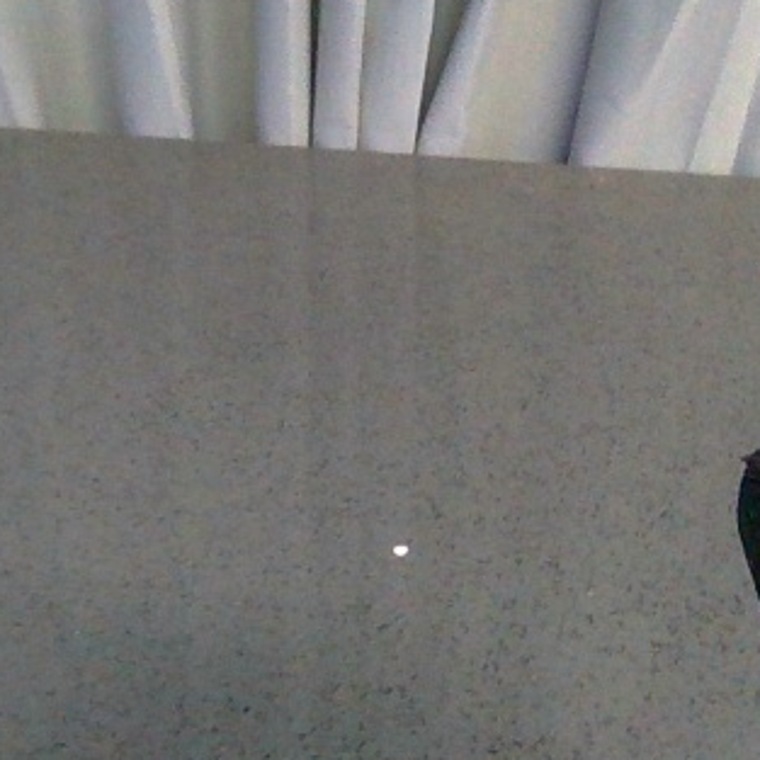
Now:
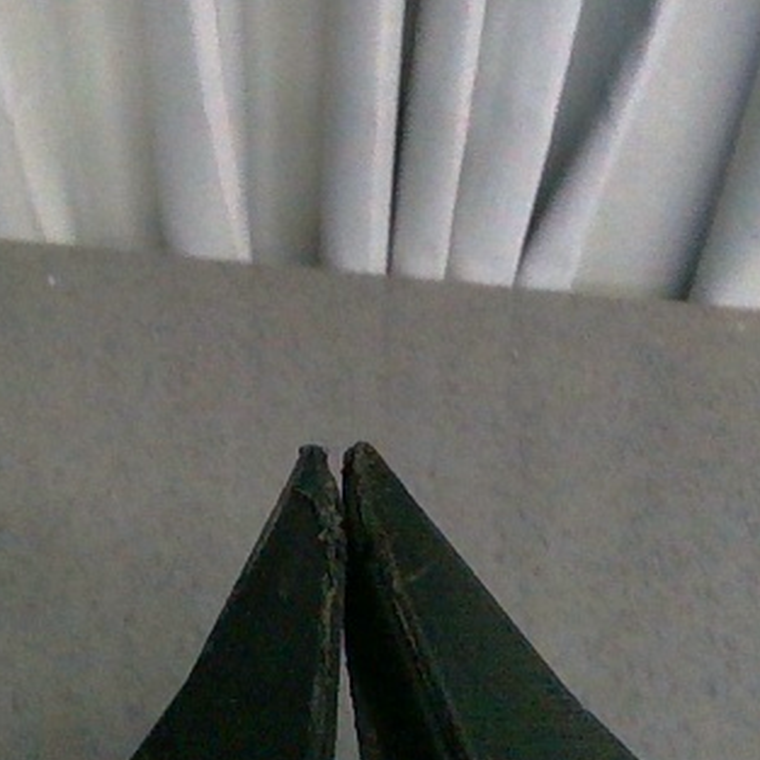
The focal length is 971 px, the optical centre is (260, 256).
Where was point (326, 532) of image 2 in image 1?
on the gripper
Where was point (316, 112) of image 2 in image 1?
[244, 6]
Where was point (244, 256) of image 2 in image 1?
[186, 135]
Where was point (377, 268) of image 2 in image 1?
[299, 141]
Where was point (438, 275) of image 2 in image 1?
[351, 146]
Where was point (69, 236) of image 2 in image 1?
[38, 123]
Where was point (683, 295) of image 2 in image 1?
[561, 161]
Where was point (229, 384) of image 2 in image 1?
[164, 223]
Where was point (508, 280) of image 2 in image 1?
[409, 148]
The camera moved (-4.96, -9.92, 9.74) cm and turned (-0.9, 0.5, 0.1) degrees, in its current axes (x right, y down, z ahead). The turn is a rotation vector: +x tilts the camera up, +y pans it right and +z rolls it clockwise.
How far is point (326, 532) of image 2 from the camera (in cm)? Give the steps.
Same point in image 1: it moves with the camera, so can't triangulate
Depth by eye ≈ 8.3 cm
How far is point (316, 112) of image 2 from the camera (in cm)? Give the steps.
Same point in image 1: (244, 6)
Lens distortion: small
Corrected for the turn = (244, 6) rotated by (0.9, -0.5, -0.1) degrees = (235, -10)
Parallax in y = -10 − 112 = -122 px
Pixels from centre = -10 − 256 = -266 px
Depth = (focal length × move down − pixels from centre × move ahead) ÷ parallax = (971 × (-9.92) − (-266) × 9.74) ÷ (-122) = (-9632.32 − (-2590.84)) ÷ (-122) = -7041.48 ÷ (-122) = 57.7 cm
